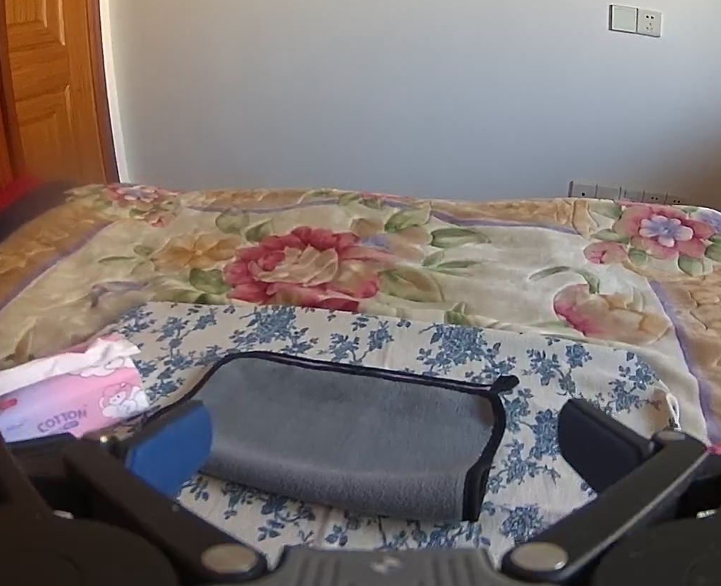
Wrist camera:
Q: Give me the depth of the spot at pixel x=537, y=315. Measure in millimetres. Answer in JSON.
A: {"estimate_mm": 669}
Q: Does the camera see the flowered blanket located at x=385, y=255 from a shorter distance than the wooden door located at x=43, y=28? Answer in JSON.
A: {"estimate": true}
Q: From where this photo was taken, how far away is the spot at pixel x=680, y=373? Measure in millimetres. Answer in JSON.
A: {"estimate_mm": 528}
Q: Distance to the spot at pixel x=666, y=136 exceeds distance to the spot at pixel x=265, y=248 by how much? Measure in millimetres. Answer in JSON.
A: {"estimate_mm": 563}
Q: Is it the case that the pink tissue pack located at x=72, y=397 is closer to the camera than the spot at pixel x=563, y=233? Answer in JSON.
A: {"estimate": true}
